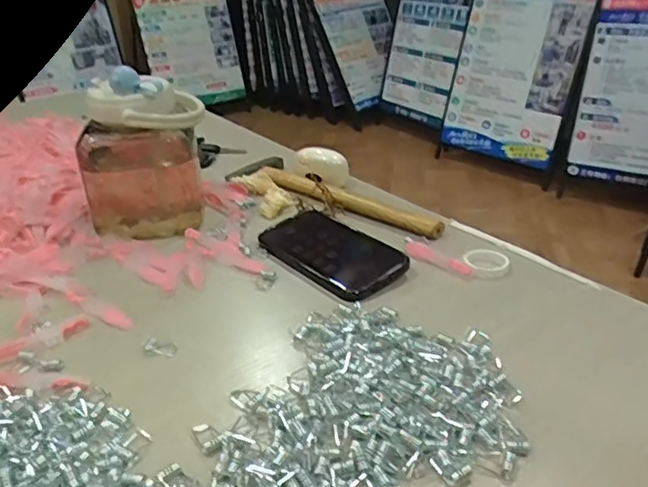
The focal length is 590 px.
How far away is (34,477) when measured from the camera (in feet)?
1.07

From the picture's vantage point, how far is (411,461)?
33.3 cm

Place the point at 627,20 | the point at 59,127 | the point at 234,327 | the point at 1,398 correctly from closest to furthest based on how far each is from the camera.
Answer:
the point at 1,398 < the point at 234,327 < the point at 59,127 < the point at 627,20

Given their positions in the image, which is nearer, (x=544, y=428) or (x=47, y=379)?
(x=544, y=428)

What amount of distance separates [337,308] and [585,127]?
231.1 centimetres

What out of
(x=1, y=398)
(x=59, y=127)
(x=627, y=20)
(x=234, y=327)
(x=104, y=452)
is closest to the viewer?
(x=104, y=452)

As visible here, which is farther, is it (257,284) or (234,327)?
(257,284)

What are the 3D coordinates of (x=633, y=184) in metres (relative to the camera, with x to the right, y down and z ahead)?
(1.258, -0.241, 2.413)

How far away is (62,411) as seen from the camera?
1.241 ft

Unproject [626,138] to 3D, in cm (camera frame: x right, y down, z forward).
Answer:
(121.3, -42.2, 237.7)

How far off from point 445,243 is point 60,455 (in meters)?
0.37

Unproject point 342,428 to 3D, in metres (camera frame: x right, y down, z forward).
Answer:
(0.011, 0.112, 0.360)

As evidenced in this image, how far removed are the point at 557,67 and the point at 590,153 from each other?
1.275 ft

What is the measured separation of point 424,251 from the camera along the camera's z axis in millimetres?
550

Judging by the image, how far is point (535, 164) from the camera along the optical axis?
2.70m

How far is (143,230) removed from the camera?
2.013 ft

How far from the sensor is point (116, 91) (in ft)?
1.84

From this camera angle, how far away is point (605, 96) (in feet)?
7.71

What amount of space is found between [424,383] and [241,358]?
5.33 inches

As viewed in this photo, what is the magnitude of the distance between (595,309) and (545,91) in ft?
7.64

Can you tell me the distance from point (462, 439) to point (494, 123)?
2.67 m

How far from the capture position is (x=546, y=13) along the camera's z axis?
243.3cm

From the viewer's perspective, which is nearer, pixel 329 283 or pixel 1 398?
pixel 1 398
